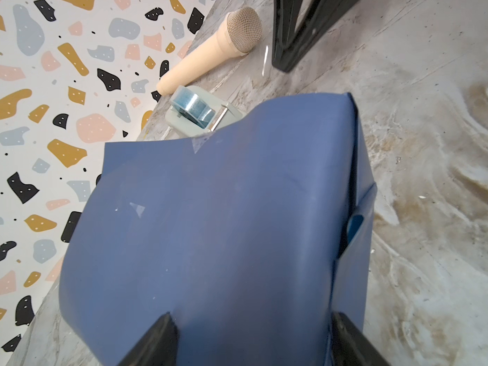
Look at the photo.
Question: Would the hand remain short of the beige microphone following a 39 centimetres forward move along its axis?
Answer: No.

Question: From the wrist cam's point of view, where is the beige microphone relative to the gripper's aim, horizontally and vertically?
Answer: 1.9 centimetres left, 12.6 centimetres up.

